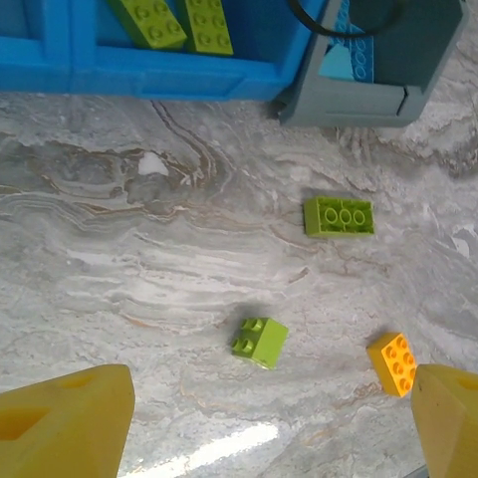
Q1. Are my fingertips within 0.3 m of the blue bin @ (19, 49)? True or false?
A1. true

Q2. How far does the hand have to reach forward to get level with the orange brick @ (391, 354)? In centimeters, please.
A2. about 20.0 cm

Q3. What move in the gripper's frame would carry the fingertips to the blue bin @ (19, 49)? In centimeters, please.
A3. left 13.1 cm; up 7.4 cm; forward 15.3 cm

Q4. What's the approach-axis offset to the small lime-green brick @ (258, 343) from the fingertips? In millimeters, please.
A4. about 143 mm

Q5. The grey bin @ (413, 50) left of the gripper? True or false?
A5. false

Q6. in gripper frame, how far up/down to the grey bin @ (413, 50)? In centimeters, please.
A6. up 7.5 cm

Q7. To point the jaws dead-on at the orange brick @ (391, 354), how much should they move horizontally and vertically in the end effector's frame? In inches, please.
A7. right 4.2 in; down 6.6 in

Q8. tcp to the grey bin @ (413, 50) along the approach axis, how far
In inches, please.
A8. about 13.0 in

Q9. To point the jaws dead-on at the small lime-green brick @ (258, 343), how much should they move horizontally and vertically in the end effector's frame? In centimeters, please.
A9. left 0.9 cm; down 10.8 cm

